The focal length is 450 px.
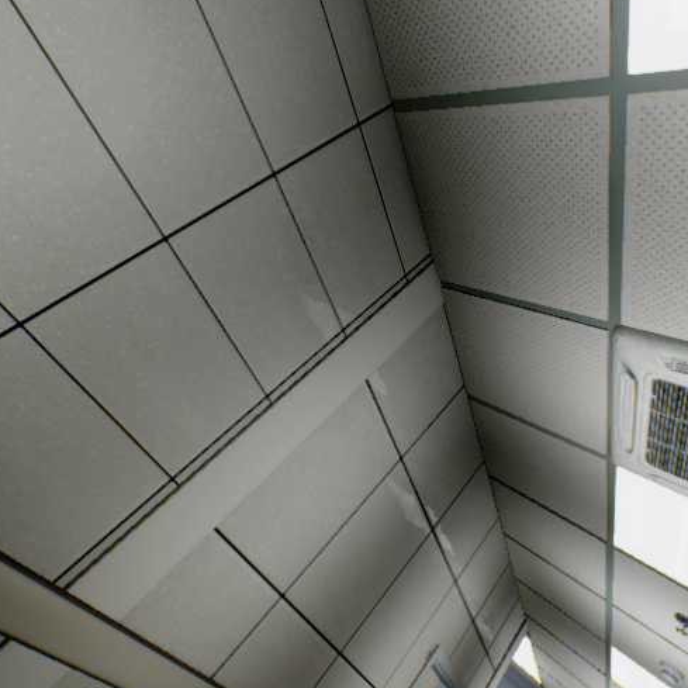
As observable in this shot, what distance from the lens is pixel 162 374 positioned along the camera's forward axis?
5.62ft

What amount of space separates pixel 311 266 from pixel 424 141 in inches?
30.5

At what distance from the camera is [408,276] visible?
2431 mm

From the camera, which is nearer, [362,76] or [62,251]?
[62,251]

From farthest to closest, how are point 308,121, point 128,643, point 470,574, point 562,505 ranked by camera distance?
point 470,574 → point 562,505 → point 128,643 → point 308,121

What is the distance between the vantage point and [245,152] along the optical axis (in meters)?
1.65

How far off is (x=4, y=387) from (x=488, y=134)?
6.18 feet

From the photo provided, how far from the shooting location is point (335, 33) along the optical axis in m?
1.72

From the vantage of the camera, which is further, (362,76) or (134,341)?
(362,76)

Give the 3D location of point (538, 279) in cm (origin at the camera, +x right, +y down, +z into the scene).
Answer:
(91, -31, 203)

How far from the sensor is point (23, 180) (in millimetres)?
1280

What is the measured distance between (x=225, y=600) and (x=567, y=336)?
2.08 metres

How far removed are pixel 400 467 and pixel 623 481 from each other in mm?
1304

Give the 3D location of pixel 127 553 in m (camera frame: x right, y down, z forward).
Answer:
(-0.81, 0.79, 1.82)

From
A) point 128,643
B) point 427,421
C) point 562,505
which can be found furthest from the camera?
point 562,505

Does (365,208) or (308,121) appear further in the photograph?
(365,208)

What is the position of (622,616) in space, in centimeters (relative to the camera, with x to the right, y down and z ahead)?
(230, 223, 370)

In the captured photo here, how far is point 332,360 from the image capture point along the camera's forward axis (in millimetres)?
2217

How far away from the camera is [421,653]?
3.96 meters

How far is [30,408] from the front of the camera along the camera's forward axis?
58.1 inches

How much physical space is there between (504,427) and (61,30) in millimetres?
3022

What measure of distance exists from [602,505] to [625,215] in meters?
2.09

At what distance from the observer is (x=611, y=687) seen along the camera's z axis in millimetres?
5045
